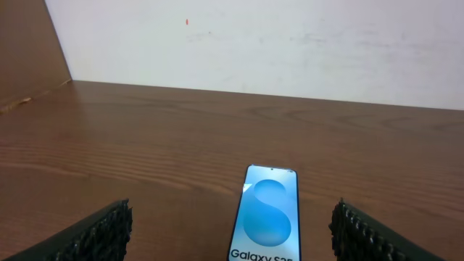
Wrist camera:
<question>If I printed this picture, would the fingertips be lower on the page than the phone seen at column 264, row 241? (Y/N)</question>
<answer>N.</answer>
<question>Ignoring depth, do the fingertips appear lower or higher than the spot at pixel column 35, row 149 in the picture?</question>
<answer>Lower.</answer>
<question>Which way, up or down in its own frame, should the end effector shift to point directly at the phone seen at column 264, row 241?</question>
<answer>Down.</answer>
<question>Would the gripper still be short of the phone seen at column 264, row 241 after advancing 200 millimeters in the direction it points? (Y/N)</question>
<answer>N.</answer>
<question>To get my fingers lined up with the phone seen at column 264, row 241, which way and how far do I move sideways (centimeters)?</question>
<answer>Right by 3.4 centimeters.</answer>
